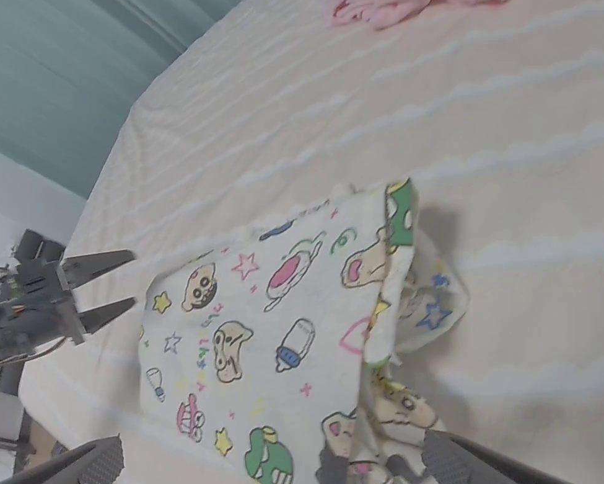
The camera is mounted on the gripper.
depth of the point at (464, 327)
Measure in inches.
7.2 inches or so.

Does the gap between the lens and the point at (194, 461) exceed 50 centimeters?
Nope.

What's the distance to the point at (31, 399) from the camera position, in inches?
24.8 inches or so.

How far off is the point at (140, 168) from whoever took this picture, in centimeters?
It's roughly 77.4 centimeters from the lens.

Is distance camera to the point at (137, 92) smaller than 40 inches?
Nope.

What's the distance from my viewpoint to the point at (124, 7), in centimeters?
That's 119.2 centimeters.

